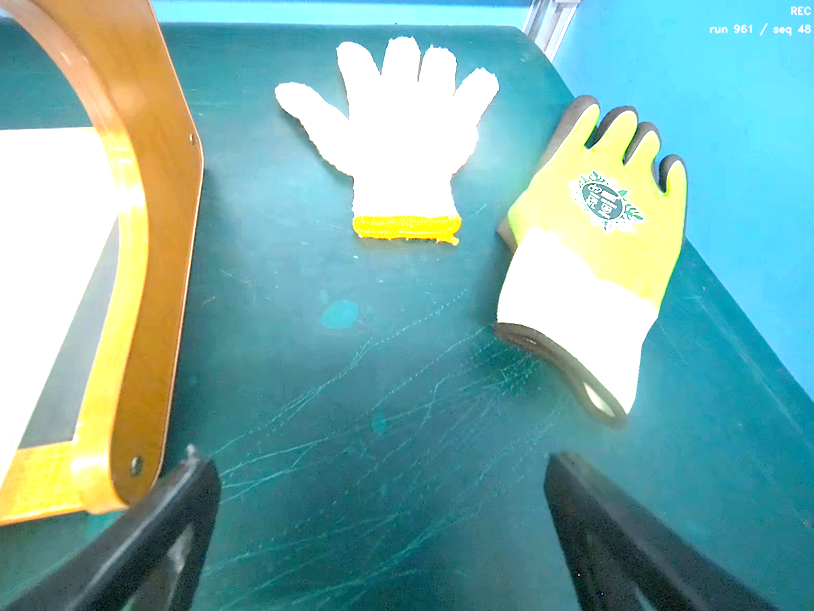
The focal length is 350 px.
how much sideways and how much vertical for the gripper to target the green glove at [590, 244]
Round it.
right: 5 inches; up: 1 inch
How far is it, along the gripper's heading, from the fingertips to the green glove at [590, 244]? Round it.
5 inches
